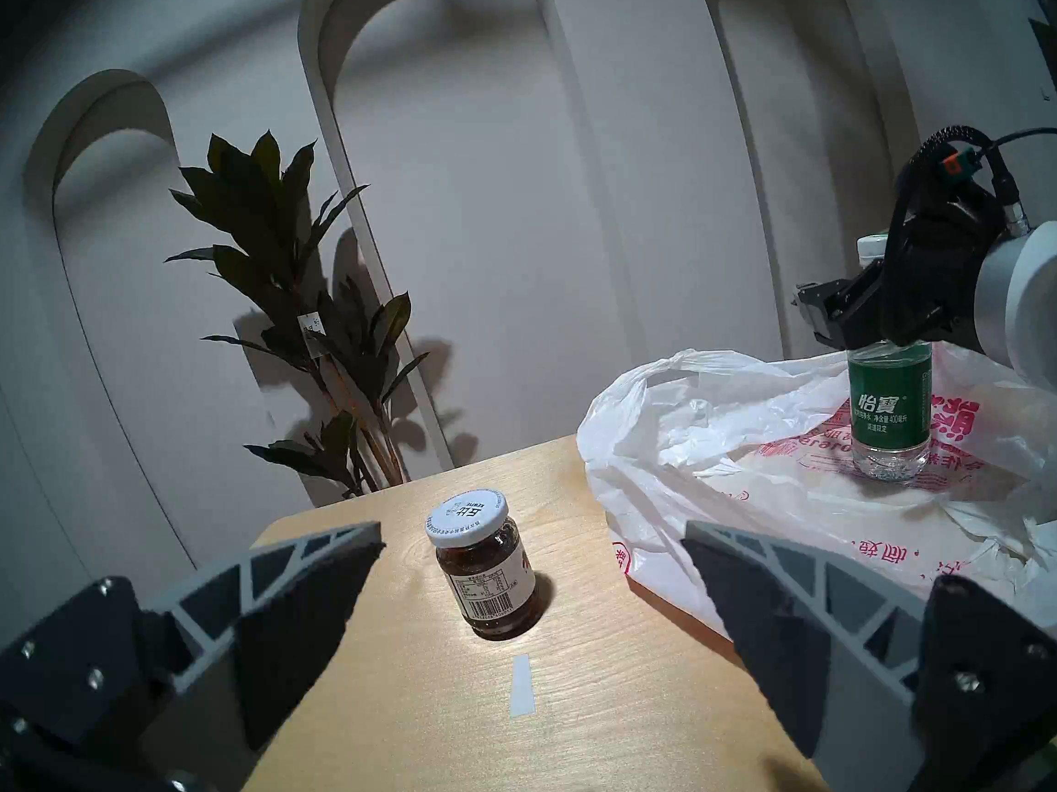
the jar located at (474,534) how wide
A rough figure will do. -> 2 inches
How long is it, the jar located at (474,534)? A rough figure will do. -> 4 inches
I want to know how far the jar located at (474,534) is from the camera. A rough figure will do. -> 11 inches
